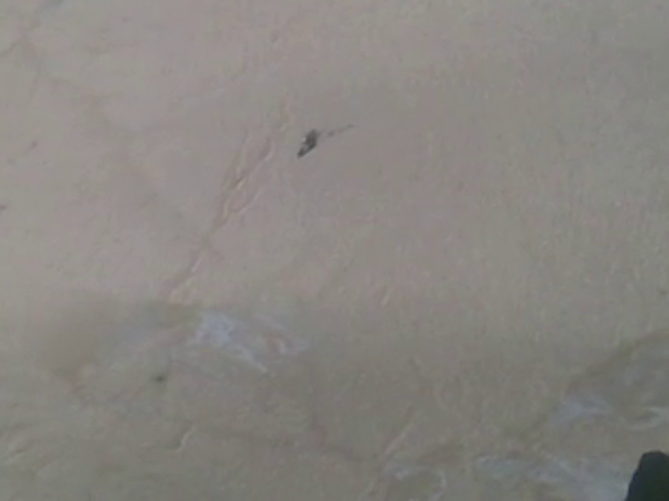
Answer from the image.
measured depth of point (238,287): 0.18 m
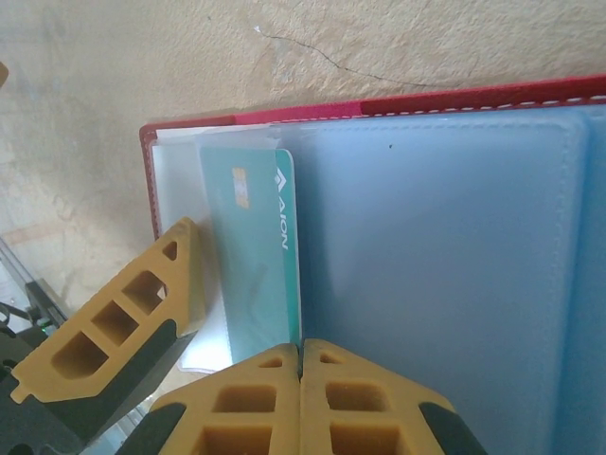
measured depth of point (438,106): 0.07 m
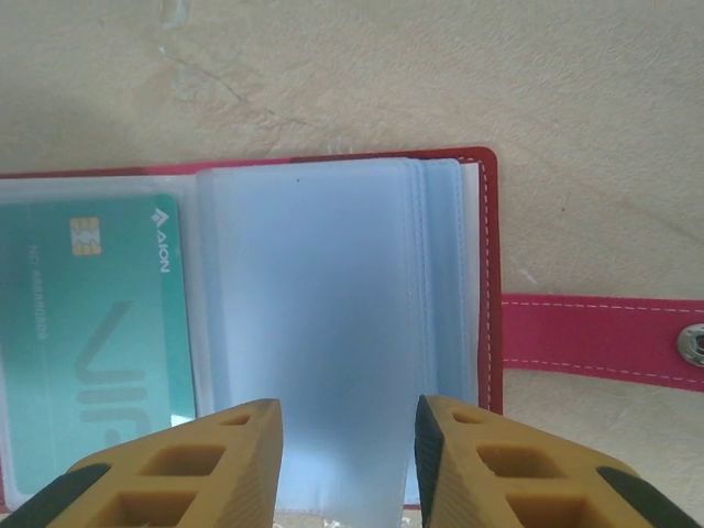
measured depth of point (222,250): 0.12 m
